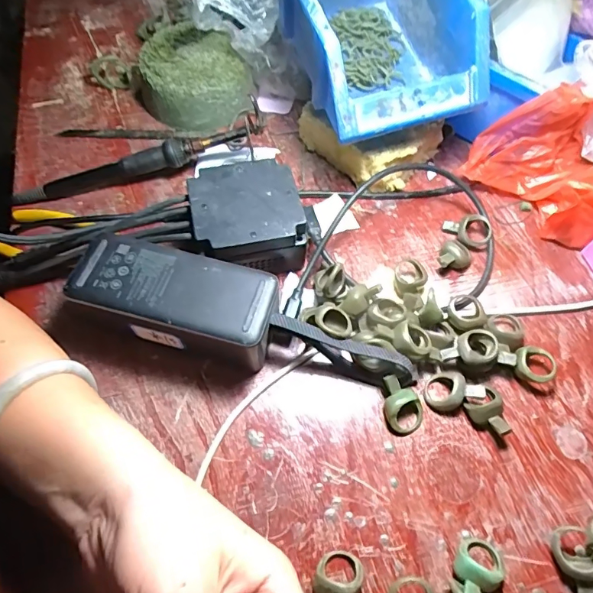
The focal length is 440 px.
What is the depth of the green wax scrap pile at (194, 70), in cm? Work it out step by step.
Endpoints: (136, 75), (251, 75)
Physical size ≈ 10.7 cm
Size in the image = 251 - 136 = 115 px
Distance from the camera = focal length · physical size / size in the image = 440 · 10.7 / 115 = 40.9 cm
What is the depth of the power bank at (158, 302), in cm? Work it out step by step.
Endpoints: (74, 267), (269, 325)
Physical size ≈ 13.7 cm
Size in the image = √((269 - 74)² + (325 - 267)²) = 203 px
Distance from the camera = focal length · physical size / size in the image = 440 · 13.7 / 203 = 29.7 cm
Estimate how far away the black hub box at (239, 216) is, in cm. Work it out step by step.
Endpoints: (190, 216), (305, 217)
Physical size ≈ 8.7 cm
Size in the image = √((305 - 190)² + (217 - 216)²) = 115 px
Distance from the camera = focal length · physical size / size in the image = 440 · 8.7 / 115 = 33.3 cm
